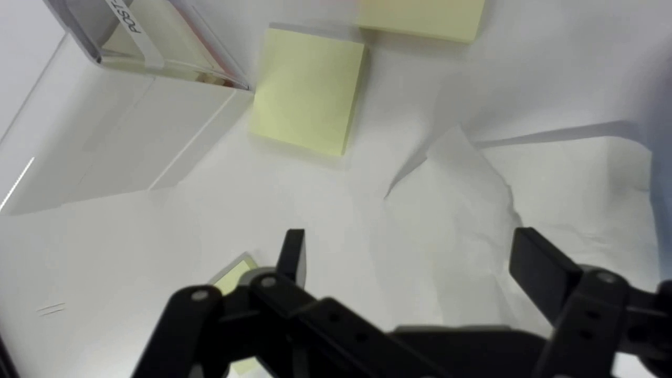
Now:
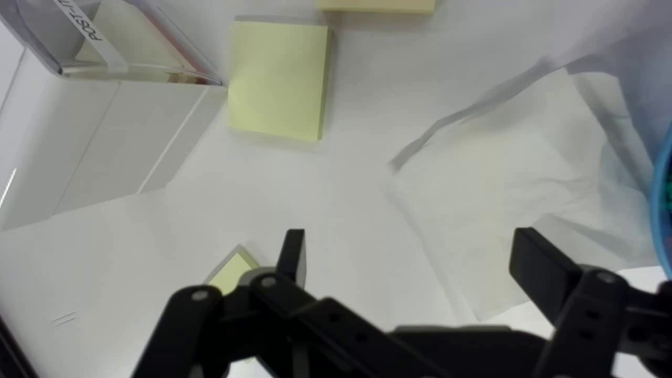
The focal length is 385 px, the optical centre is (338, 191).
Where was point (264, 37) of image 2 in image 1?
[298, 47]
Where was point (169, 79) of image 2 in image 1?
[197, 78]
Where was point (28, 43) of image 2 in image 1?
[70, 29]
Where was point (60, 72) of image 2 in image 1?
[98, 61]
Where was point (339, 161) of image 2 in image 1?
[359, 179]
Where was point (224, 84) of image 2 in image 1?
[251, 89]
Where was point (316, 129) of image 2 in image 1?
[341, 144]
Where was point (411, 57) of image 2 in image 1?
[444, 83]
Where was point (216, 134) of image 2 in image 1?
[235, 137]
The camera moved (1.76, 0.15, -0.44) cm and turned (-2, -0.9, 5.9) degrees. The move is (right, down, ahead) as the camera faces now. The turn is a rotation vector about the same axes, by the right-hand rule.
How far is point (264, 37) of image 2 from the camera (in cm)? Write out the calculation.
In image 1: (298, 47)
Lens distortion: small
Without the rotation = (298, 47) rotated by (2, 0.9, -5.9) degrees = (288, 36)
Disparity in x = 288 − 264 = 24 px
Pixels from centre = 288 − 338 = -50 px
Depth = (focal length × move right − pixels from centre × move ahead) / disparity = (385 × 1.76 − (-50) × (-0.44)) / 24 = (677.6 − 22) / 24 = 655.6 / 24 = 27.3 cm
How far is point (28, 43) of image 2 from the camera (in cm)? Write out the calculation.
In image 1: (70, 29)
Lens distortion: small
Without the rotation = (70, 29) rotated by (2, 0.9, -5.9) degrees = (59, 43)
Disparity in x = 59 − 28 = 31 px
Pixels from centre = 59 − 338 = -279 px
Depth = (focal length × move right − pixels from centre × move ahead) / disparity = (385 × 1.76 − (-279) × (-0.44)) / 31 = (677.6 − 122.76) / 31 = 554.84 / 31 = 17.9 cm
